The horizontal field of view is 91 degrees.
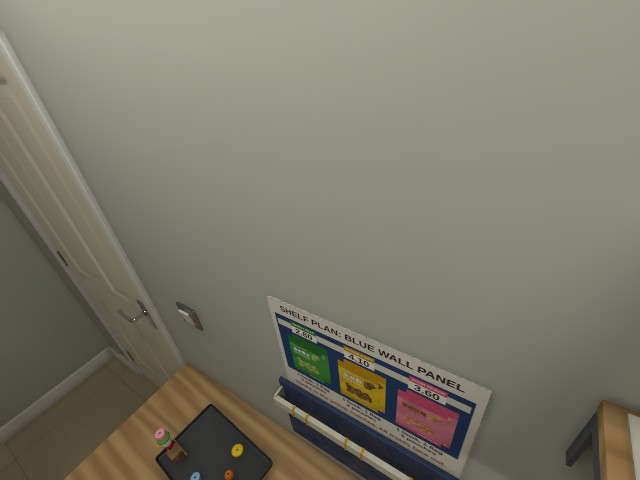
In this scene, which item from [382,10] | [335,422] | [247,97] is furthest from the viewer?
[335,422]

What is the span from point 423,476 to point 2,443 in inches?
101.28

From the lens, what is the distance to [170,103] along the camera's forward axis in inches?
19.81

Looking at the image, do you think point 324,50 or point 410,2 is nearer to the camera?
point 410,2

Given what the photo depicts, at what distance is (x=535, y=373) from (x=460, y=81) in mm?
355

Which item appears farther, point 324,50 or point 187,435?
point 187,435

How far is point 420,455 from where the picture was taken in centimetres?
64.9

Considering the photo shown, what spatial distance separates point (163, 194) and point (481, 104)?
619mm

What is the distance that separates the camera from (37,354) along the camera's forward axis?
6.444ft

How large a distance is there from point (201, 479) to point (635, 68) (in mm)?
1248

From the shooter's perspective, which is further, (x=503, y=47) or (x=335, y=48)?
(x=335, y=48)

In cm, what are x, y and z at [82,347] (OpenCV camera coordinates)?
(-163.5, 74.0, 217.9)

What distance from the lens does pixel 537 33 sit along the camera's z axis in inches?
9.15

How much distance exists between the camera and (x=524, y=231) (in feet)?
1.018

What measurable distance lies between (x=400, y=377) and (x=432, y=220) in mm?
319

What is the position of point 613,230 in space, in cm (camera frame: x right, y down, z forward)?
(25.1, -0.8, 27.0)

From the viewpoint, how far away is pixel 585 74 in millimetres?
230

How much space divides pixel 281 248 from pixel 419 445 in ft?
1.585

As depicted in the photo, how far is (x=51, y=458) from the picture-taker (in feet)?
5.950

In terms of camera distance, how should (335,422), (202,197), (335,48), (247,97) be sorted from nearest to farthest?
(335,48), (247,97), (202,197), (335,422)

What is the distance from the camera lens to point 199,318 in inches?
37.71

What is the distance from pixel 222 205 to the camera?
1.881 feet

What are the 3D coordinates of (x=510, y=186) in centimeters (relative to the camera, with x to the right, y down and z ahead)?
(17.8, -5.0, 29.6)
